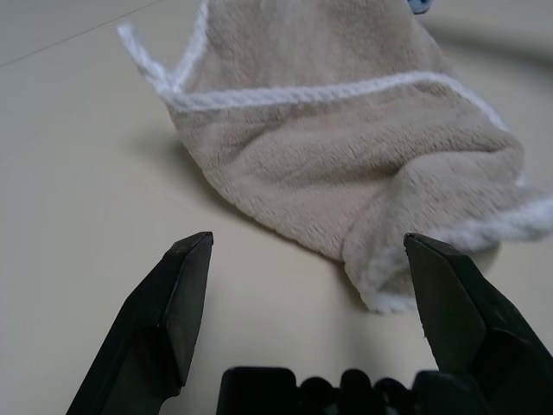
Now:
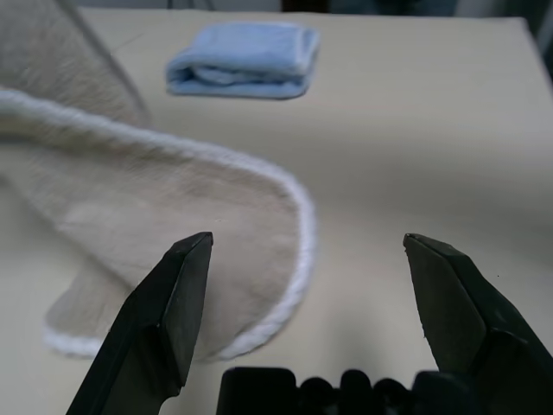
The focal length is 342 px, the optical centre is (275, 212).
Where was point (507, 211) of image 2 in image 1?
out of view
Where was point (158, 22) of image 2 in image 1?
out of view
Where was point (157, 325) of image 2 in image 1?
on the gripper
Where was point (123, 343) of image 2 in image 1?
on the gripper
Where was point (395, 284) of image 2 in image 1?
[508, 127]
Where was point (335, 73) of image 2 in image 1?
[456, 0]
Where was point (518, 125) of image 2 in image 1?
out of view
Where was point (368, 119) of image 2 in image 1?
[487, 34]
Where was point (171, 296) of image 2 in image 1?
on the gripper
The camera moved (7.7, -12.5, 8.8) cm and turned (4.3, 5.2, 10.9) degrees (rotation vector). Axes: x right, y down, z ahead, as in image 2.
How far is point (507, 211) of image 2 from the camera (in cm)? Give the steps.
Match in image 1: out of view, so can't triangulate
Depth ≈ 24.4 cm
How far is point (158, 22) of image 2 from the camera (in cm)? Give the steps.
Match in image 1: out of view, so can't triangulate
Depth ≈ 63.0 cm
